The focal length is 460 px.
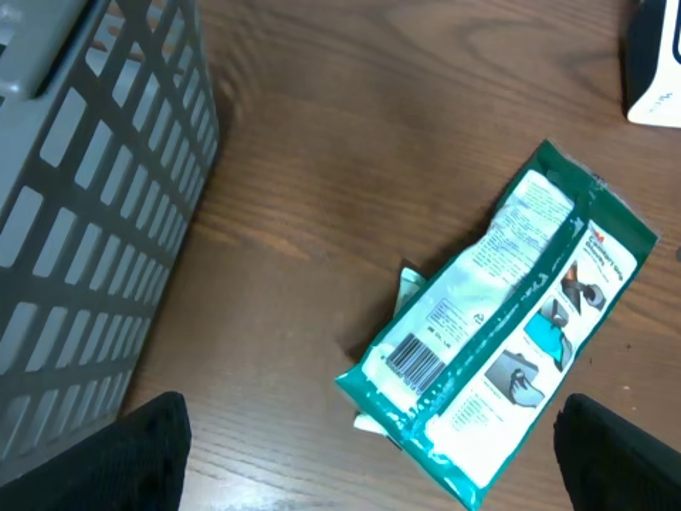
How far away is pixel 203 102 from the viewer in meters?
0.30

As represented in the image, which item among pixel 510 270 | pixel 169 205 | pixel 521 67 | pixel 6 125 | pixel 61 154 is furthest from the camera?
pixel 521 67

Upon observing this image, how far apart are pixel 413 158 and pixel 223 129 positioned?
0.562ft

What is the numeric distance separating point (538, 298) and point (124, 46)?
0.32 m

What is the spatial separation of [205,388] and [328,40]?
33.0 cm

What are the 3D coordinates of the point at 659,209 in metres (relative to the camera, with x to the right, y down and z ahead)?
(0.303, -0.044, 0.417)

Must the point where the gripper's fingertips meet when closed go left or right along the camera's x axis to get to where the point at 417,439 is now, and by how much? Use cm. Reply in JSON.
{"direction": "right", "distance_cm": 5.2}

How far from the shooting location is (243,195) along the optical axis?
40.4 cm

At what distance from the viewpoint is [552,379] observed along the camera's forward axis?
0.35 m

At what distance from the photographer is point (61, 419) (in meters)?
0.23

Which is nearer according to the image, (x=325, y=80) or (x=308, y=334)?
(x=308, y=334)

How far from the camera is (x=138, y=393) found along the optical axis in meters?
0.37

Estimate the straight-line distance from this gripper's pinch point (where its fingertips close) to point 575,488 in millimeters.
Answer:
42

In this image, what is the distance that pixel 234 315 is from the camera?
0.38m

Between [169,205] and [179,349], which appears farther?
[179,349]

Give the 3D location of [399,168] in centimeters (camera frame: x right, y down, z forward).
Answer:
(5.4, -7.9, 41.4)

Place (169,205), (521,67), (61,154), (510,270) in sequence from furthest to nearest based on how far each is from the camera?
(521,67)
(510,270)
(169,205)
(61,154)

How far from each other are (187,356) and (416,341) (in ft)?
0.60

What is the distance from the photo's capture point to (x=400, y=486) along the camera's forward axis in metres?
0.36

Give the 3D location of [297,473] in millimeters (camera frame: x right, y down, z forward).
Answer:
(-33, 170, 362)

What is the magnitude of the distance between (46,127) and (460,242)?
326 mm

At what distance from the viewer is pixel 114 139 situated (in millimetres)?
194

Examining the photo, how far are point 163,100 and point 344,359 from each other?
23.7cm

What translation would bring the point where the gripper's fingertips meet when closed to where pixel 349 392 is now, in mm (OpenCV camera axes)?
(2, 66, 242)

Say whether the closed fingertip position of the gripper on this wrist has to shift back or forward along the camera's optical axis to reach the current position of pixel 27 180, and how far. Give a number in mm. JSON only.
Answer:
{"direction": "forward", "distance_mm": 55}

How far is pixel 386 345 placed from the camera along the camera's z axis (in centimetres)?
34.4
